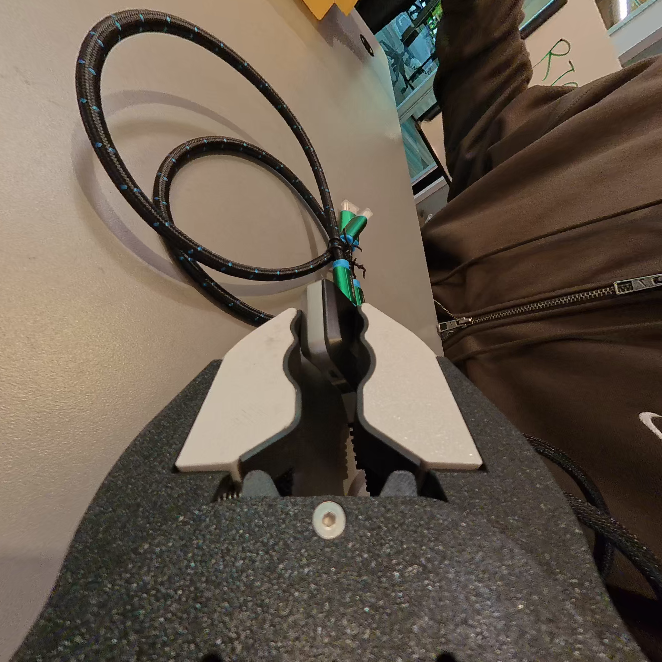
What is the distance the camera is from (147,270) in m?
0.120

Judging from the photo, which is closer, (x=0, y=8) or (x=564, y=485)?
(x=0, y=8)

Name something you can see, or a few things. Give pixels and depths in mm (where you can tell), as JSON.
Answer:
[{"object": "coiled black braided cable", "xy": [118, 172]}, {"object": "beige table", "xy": [53, 322], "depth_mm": 94}, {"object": "flat grey-and-black block", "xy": [328, 322], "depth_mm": 110}]

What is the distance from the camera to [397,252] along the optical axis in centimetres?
29.5

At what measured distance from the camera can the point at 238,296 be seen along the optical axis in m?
0.147

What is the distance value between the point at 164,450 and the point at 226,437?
14mm

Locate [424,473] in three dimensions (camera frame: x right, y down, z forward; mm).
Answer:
(21, 32, 62)

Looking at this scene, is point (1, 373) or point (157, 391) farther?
point (157, 391)

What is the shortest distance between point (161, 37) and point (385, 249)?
0.702ft

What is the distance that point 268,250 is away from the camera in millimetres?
172

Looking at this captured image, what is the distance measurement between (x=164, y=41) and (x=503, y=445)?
0.260 m

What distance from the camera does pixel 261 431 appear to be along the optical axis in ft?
0.229

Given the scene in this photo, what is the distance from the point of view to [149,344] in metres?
0.112

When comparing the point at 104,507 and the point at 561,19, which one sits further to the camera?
the point at 561,19

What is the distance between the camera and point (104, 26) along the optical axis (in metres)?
0.106

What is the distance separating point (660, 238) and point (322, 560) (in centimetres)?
30.7

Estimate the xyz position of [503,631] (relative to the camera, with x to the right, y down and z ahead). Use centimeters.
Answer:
(2.4, 4.1, 3.8)

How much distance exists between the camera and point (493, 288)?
27.8 centimetres
